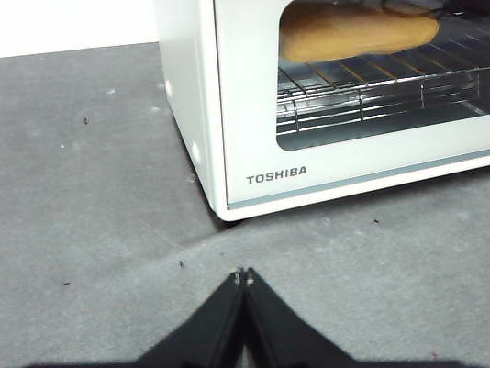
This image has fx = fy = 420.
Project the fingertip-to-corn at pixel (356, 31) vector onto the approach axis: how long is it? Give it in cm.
approximately 23.5 centimetres
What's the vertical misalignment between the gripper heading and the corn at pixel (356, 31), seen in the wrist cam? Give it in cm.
up: 7.8 centimetres
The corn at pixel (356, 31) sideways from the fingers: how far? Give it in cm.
right: 8.4 centimetres
